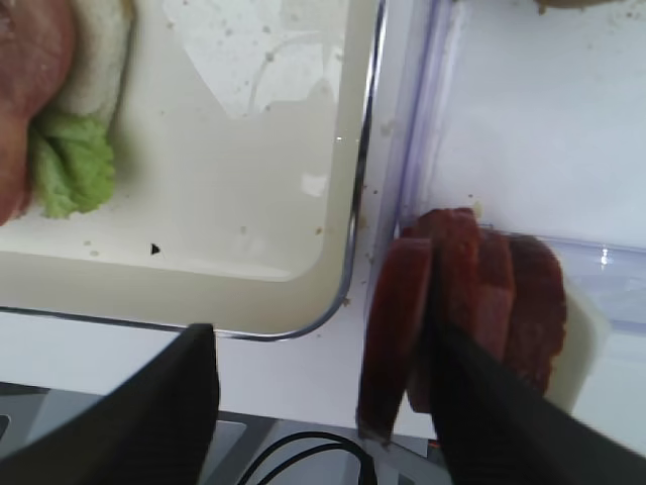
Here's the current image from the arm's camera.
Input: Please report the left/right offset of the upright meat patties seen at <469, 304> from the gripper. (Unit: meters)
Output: Measured left/right from the fingertips, the upright meat patties seen at <469, 304> sits 0.037 m to the right.
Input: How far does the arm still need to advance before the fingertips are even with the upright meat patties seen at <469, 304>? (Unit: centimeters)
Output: The along-axis distance from the fingertips to the upright meat patties seen at <469, 304> works out to 1.0 cm.
